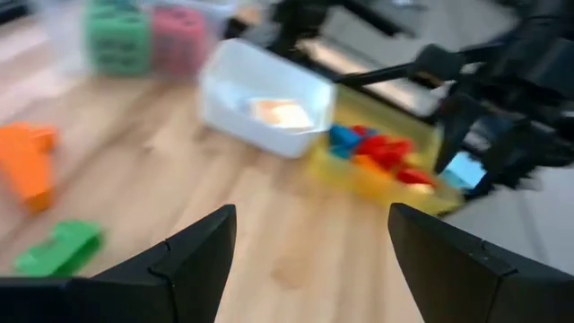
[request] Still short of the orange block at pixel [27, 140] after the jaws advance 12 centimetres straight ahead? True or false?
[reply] true
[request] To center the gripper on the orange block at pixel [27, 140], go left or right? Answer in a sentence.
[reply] In this image, the orange block at pixel [27, 140] sits on the gripper's left.
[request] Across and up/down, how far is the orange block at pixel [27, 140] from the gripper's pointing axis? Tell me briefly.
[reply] Go 29.1 centimetres left and 2.6 centimetres down.
